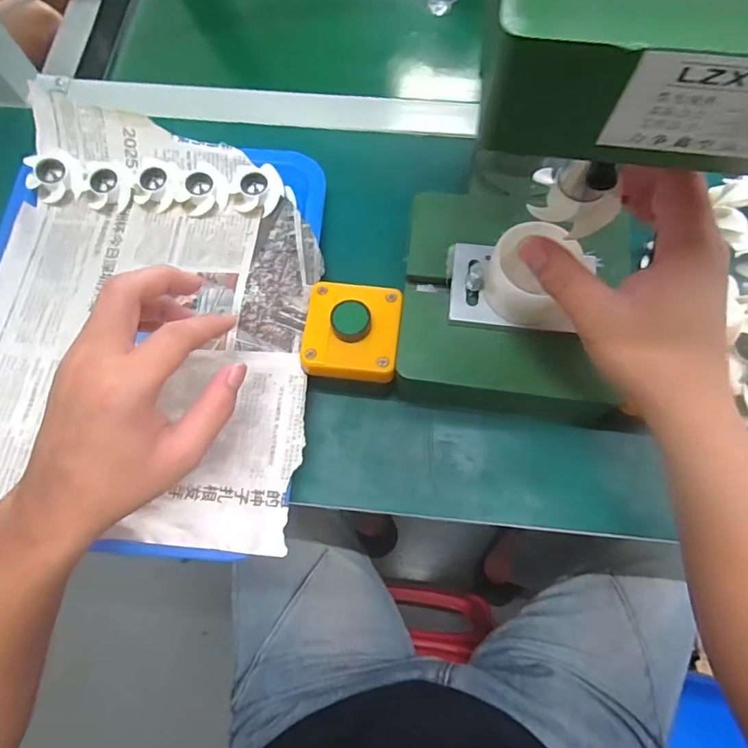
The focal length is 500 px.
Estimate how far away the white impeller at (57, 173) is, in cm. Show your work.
Opposite edges: (26, 180), (83, 180)
Real span ≈ 4.8 cm
Span in pixels = 83 − 26 = 57 px
Depth = focal length × real span / span in pixels = 500 × 4.8 / 57 = 42.1 cm
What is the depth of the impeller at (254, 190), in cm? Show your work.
Opposite edges: (230, 190), (284, 190)
Real span ≈ 4.6 cm
Span in pixels = 284 − 230 = 54 px
Depth = focal length × real span / span in pixels = 500 × 4.6 / 54 = 42.6 cm
